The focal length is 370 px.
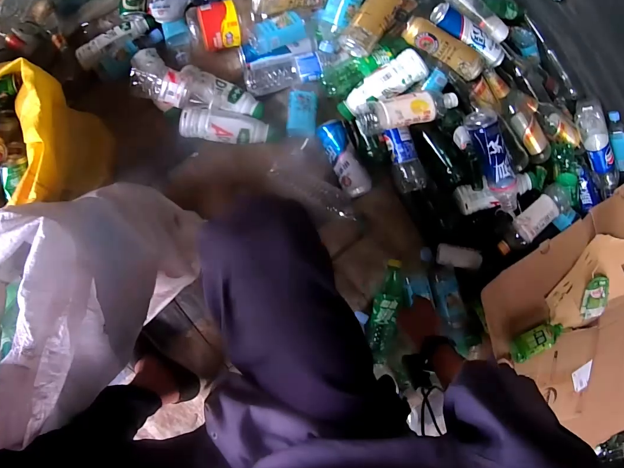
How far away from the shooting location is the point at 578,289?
72.0cm

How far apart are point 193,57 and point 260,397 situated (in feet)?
2.324

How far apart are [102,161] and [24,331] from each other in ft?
1.650

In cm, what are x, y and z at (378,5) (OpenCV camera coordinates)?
(13.0, -44.2, 59.4)

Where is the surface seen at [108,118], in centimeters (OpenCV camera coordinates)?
(-44.0, -26.7, 68.7)

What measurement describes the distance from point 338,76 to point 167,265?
1.716 ft

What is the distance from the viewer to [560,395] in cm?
77.5

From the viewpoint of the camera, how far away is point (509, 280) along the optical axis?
0.702 metres

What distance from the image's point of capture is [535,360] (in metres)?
0.777

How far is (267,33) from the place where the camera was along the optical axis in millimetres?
640

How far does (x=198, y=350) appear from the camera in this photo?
73.8cm

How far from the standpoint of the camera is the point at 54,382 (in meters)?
0.306

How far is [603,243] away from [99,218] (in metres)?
1.050

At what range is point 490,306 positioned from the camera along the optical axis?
0.711 metres

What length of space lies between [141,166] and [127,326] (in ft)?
1.257

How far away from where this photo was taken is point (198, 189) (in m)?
0.727

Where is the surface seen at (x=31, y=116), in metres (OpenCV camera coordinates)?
(-0.479, -0.223, 0.472)

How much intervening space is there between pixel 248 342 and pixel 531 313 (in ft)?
2.295
